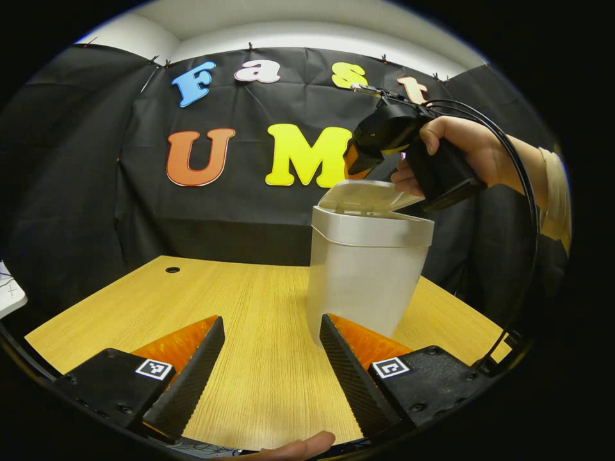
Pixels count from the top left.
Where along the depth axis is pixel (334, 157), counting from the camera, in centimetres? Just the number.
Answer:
77.1
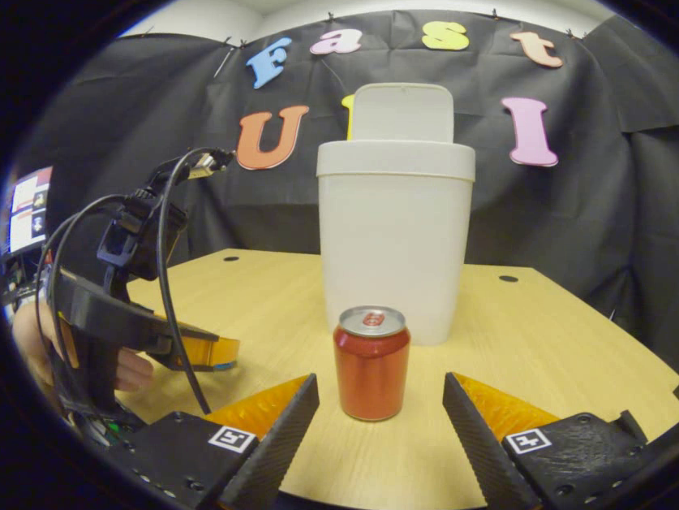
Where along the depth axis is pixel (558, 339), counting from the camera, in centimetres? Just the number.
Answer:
28.4
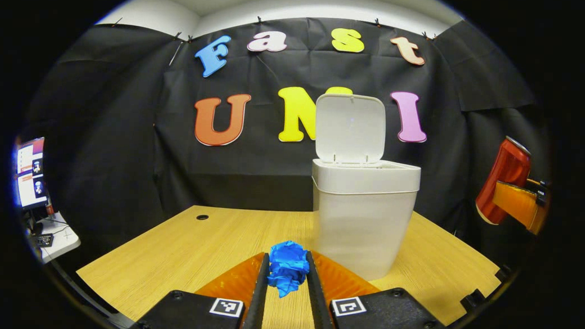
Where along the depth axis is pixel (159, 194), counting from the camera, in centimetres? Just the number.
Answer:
73.0
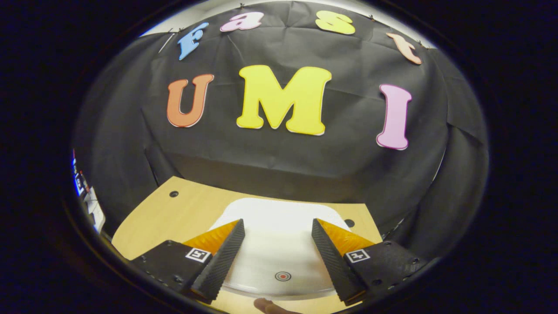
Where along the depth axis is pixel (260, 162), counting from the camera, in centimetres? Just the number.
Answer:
58.9
